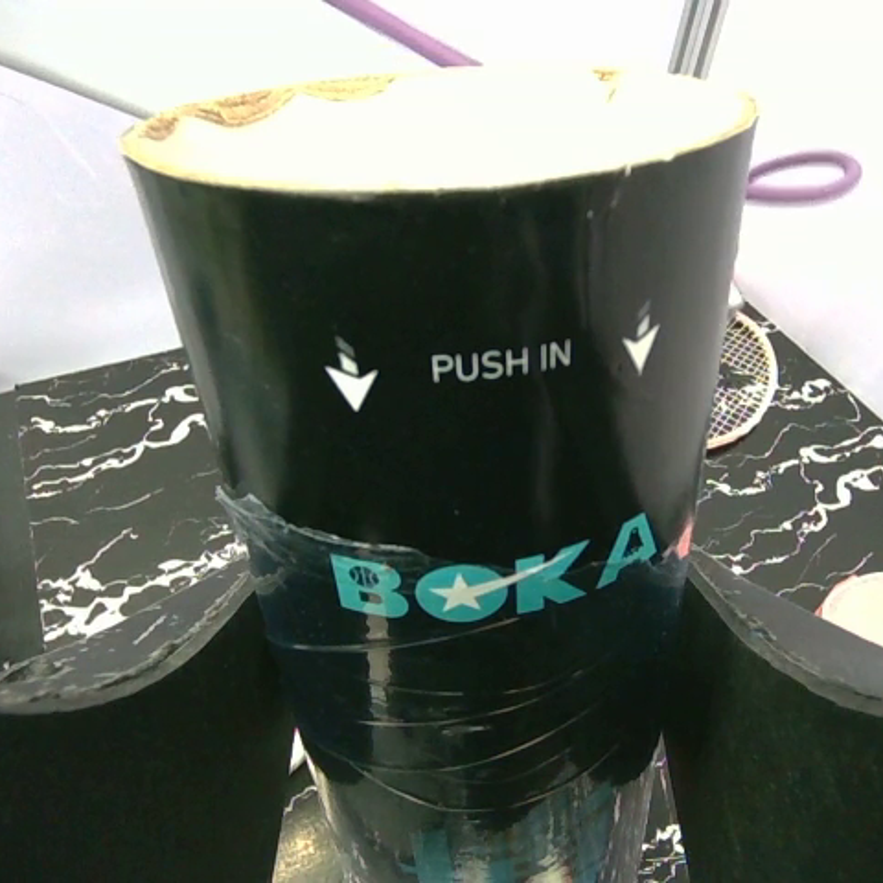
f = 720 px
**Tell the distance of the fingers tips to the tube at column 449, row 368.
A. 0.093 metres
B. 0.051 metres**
A.

